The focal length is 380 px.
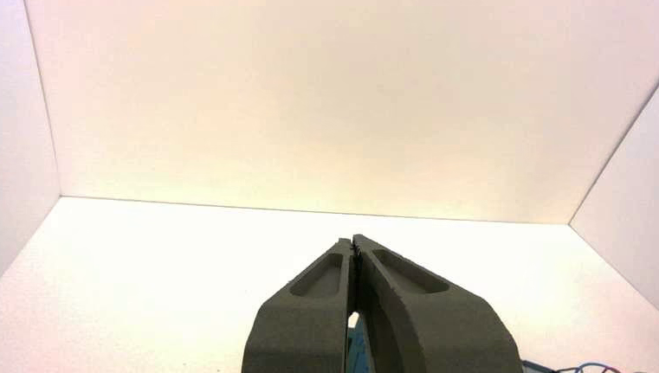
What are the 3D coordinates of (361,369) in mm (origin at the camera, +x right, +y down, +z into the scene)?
(35, 202, 410)

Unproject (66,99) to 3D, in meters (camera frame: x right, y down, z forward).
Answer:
(-0.423, -0.141, 0.596)

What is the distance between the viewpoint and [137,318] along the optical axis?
1.653ft

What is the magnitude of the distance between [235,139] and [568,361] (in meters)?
0.656

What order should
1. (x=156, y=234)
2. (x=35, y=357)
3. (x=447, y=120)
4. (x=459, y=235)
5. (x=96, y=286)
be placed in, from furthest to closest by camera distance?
(x=459, y=235) > (x=447, y=120) > (x=156, y=234) > (x=96, y=286) > (x=35, y=357)

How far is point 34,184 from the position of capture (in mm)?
585

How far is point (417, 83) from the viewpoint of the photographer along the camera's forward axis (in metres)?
0.671

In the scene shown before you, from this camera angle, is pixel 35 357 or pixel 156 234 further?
pixel 156 234

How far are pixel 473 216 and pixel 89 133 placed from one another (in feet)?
2.602

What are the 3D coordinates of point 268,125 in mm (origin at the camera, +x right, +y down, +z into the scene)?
(-110, -109, 673)

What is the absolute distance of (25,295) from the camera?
50.1 centimetres

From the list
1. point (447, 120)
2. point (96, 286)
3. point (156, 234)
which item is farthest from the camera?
point (447, 120)

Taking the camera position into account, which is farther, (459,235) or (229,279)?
(459,235)

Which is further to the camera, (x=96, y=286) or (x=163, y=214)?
(x=163, y=214)

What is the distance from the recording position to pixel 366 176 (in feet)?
2.503

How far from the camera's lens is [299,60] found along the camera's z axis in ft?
2.029

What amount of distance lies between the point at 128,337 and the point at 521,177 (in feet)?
2.617

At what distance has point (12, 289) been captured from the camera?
0.505 m

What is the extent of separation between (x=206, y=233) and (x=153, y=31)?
340 mm

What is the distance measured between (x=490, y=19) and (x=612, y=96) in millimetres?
336

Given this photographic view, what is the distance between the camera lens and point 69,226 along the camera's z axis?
622 millimetres

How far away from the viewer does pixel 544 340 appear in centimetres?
60.5

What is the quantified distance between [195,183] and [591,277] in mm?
823
